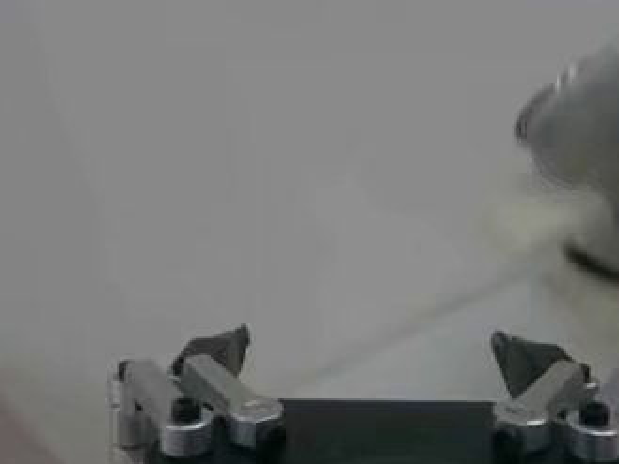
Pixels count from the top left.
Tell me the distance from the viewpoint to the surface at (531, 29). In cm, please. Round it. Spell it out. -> Forty-seven centimetres
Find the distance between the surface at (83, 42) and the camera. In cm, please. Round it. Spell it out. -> Forty-seven centimetres
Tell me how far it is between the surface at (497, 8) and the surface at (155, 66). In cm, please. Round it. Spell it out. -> Twenty-seven centimetres
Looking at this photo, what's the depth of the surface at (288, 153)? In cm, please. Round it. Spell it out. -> Fifty centimetres
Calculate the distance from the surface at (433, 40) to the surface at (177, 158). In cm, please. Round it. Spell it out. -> Twenty-two centimetres
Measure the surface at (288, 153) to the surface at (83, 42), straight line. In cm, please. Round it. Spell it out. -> Eighteen centimetres
